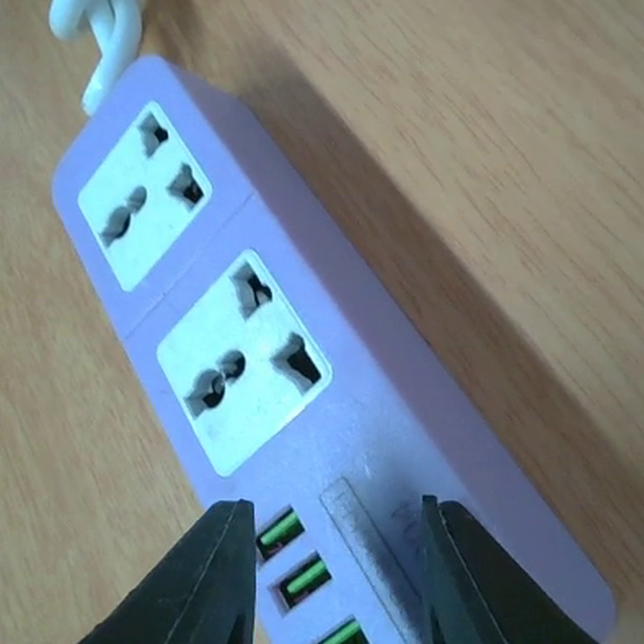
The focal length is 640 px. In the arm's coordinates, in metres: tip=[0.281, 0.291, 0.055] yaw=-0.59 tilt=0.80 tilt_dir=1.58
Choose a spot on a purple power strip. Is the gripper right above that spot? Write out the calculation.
Purple power strip: at (393, 432)
Going straight down, the gripper lands at: (379, 522)
Error right in the picture ≈ 0.003 m
Error up in the picture ≈ 0.015 m
Picture right, in the arm's axes = (cos(yaw), sin(yaw)) = (cos(-0.59), sin(-0.59)) = (0.831, -0.556)
Picture up, in the arm's axes = (-sin(yaw), cos(yaw)) = (0.556, 0.831)
Move = error right * picture right + error up * picture up = 0.003 * (0.831, -0.556) + 0.015 * (0.556, 0.831) = (0.011, 0.011) m
New position = tip + move = (0.281, 0.291) + (0.011, 0.011) = (0.292, 0.302) m
Distance to move = sqrt(0.011^2 + 0.011^2) = 0.016 m
Lined up (within 0.02 m)? 0.016 < 0.02, so yes
